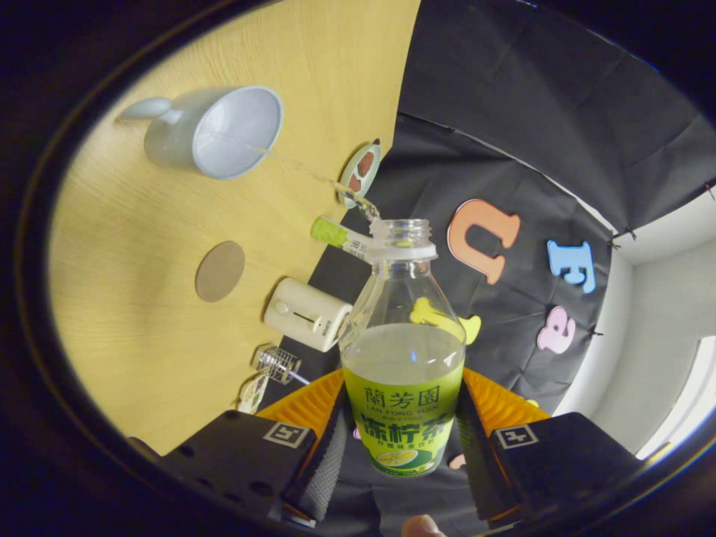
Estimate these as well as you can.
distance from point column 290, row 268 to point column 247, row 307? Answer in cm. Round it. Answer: 18 cm.
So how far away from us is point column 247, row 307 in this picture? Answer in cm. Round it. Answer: 48 cm.
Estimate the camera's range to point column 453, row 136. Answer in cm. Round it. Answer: 81 cm.
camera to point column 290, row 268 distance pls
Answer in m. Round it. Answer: 0.62 m.
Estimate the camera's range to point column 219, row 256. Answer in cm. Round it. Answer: 32 cm.
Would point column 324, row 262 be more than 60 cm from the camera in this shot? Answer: Yep.
